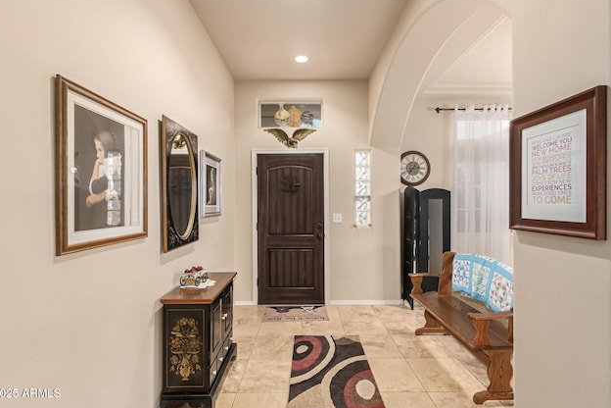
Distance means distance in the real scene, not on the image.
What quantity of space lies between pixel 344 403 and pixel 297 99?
3.65m

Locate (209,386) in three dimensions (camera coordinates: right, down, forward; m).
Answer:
(-0.62, 1.18, 2.16)

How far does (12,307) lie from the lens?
3.51ft

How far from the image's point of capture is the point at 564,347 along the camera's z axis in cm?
114

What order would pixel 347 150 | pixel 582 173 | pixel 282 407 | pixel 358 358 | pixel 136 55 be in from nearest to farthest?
pixel 582 173 → pixel 136 55 → pixel 282 407 → pixel 358 358 → pixel 347 150

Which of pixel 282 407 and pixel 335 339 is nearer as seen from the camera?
pixel 282 407

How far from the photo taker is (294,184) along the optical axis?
4.63 m

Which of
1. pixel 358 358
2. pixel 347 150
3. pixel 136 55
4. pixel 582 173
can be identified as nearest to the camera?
pixel 582 173

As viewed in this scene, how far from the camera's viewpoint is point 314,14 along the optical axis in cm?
300

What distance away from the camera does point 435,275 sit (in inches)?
144

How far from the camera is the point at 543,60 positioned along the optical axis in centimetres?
123

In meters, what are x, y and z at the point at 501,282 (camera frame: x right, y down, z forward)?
(1.65, 0.66, 2.82)

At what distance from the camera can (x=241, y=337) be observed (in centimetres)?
354

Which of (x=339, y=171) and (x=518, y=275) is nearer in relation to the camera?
(x=518, y=275)

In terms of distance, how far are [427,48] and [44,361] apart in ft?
11.2

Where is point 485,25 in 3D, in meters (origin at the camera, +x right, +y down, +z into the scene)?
(1.64, -1.63, 3.06)

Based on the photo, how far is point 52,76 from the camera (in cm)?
125

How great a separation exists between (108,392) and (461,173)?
4993 millimetres

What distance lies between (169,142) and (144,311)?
3.64 ft

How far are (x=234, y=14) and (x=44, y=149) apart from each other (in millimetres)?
2338

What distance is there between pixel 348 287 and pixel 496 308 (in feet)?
6.96

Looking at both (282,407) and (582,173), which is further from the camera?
(282,407)

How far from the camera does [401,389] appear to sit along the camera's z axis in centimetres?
254
